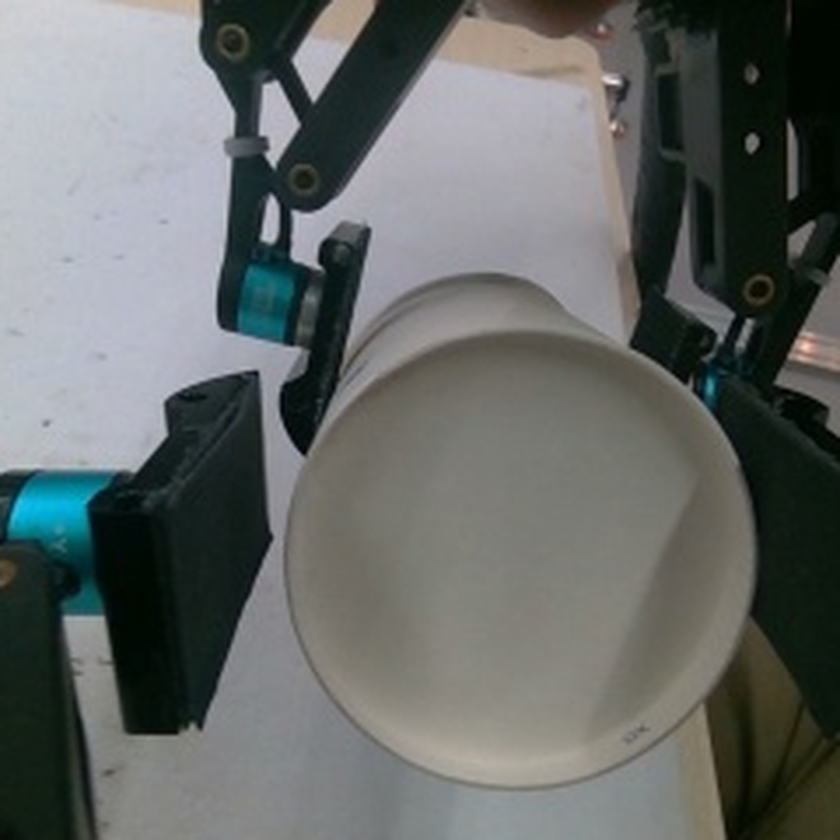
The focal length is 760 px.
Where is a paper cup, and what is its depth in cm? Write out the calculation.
Pixel: (523, 544)
Endpoints: (382, 744), (640, 357)
Span in pixels = sqrt((640 - 382)^2 + (744 - 357)^2) = 465 px
Physical span ≈ 5.0 cm
Depth = focal length * physical span / span in pixels = 760 * 5.0 / 465 = 8.2 cm
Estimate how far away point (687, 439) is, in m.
0.077
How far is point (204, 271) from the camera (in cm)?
30.0
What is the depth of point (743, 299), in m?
0.138
